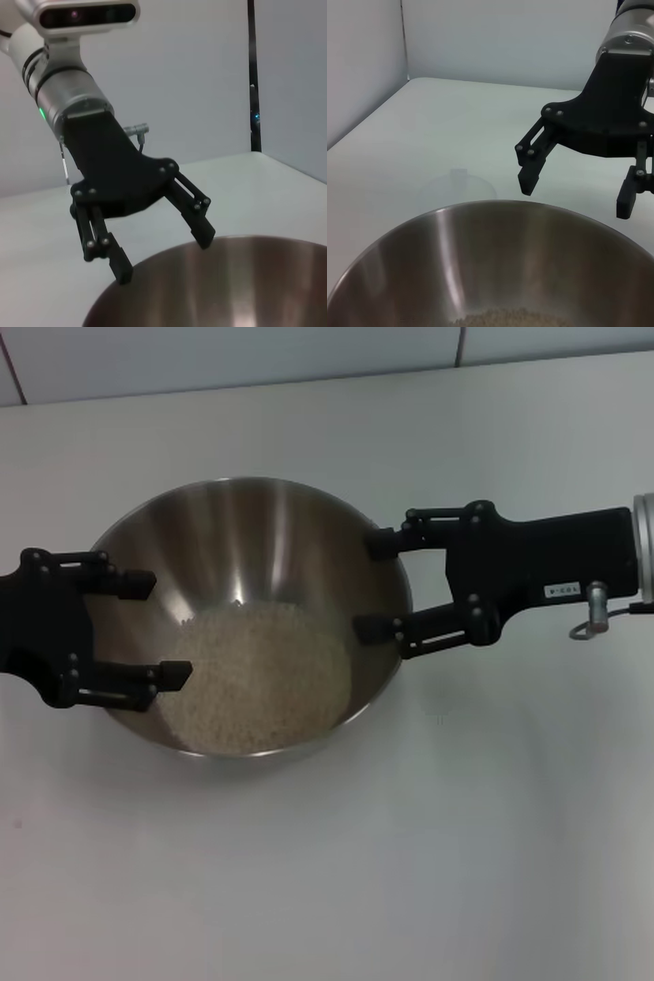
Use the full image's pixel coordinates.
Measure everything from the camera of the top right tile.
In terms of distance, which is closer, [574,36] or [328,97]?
[328,97]

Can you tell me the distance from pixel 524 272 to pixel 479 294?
0.041 metres

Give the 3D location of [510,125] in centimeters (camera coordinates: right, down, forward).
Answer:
(3.1, -6.1, 65.8)

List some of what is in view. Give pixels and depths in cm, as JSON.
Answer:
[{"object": "bowl", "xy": [501, 259], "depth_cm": 34.2}]

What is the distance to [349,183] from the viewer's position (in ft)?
1.691

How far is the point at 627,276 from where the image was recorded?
11.80 inches

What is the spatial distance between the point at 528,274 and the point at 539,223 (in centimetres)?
4.5

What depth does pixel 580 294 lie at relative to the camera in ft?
1.076

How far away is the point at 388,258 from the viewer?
289 mm

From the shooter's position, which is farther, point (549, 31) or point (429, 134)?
point (549, 31)

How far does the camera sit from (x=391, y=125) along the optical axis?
2.143 ft

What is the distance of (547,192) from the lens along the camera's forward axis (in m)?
0.504

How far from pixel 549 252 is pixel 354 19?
0.480 meters

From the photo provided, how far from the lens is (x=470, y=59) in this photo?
2.686 feet

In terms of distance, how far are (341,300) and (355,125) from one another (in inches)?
18.27

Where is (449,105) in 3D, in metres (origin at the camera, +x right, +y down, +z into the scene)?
(-0.070, -0.101, 0.719)

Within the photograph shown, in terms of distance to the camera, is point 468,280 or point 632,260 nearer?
point 632,260

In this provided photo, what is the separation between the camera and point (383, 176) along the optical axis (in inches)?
20.88
